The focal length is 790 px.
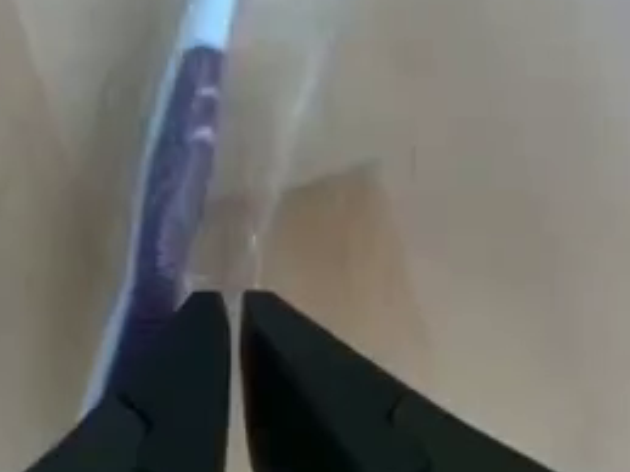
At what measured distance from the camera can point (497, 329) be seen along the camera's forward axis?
124 mm

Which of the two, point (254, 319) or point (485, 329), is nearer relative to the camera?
point (254, 319)

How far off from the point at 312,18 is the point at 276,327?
0.046m

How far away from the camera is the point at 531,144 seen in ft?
0.398

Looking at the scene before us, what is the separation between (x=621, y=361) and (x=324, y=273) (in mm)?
47

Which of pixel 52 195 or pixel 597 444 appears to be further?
pixel 597 444

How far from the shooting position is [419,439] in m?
0.070

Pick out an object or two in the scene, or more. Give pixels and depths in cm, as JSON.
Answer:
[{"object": "wrapped purple toothbrush", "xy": [188, 154], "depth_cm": 10.9}]

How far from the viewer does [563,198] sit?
0.405 ft

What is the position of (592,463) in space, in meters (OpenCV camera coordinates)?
(0.041, 0.034, 0.131)

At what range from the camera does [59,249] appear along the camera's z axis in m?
0.109

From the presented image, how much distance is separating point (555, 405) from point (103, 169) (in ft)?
0.250

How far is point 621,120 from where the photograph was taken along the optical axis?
0.407ft

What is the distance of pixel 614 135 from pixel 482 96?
2.1cm

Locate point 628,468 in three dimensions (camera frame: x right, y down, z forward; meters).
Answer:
(0.047, 0.035, 0.132)

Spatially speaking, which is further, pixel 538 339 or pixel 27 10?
pixel 538 339

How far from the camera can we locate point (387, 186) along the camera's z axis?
11.8 centimetres

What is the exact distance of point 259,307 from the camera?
0.101 meters
